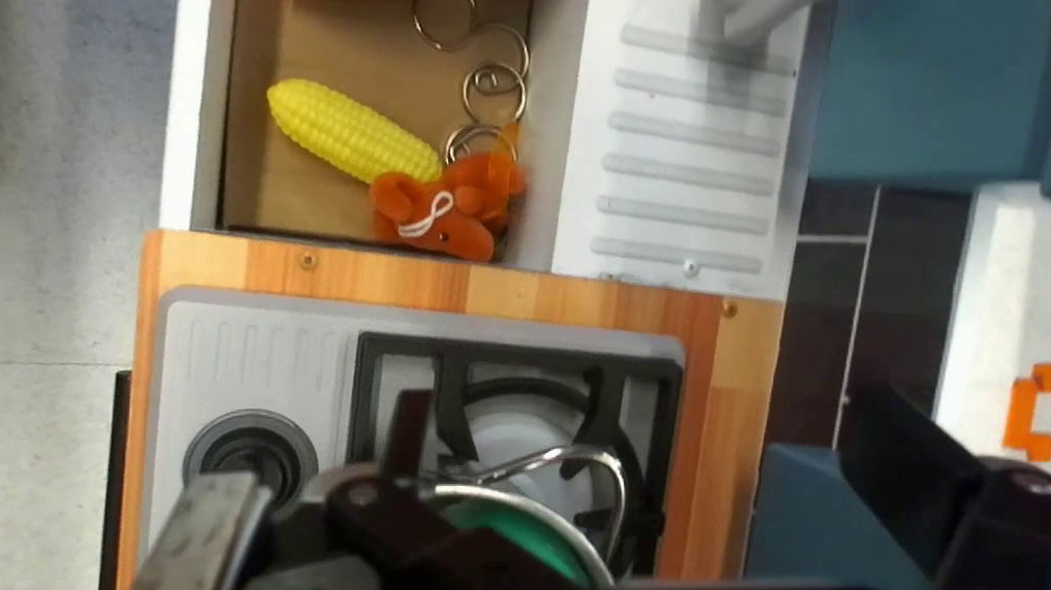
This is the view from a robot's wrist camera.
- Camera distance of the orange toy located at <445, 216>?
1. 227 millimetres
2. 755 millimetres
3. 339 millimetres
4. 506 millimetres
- 3.
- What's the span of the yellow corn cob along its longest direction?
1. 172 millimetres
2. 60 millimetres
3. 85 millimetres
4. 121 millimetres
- 3.
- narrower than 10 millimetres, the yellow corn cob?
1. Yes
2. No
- 2.
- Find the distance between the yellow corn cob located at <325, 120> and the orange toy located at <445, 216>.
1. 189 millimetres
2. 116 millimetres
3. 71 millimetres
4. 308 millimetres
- 3.
